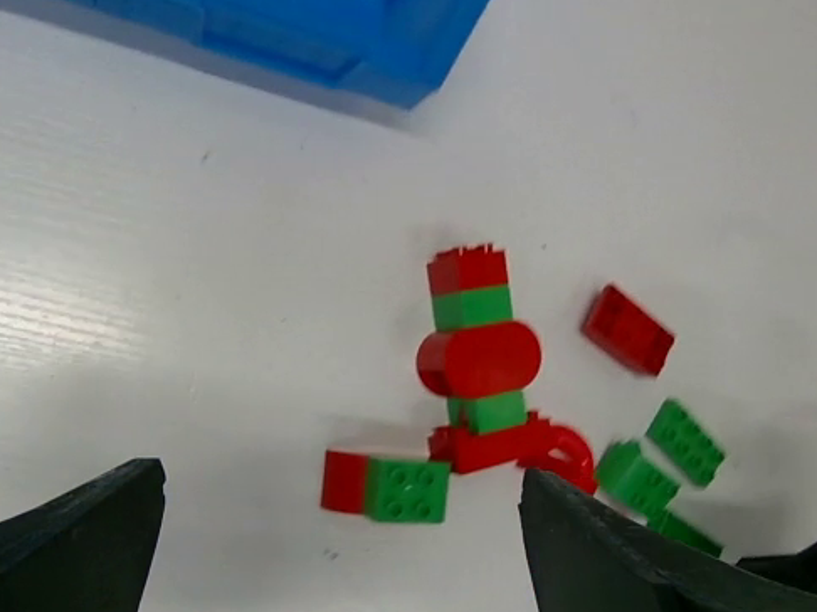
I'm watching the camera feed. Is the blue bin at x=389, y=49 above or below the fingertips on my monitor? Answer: above
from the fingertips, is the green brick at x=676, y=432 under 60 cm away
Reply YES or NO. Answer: YES
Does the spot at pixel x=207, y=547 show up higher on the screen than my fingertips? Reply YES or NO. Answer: NO
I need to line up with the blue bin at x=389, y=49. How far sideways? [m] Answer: right by 0.015 m
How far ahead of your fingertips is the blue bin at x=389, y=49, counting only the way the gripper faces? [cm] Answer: 23.0 cm
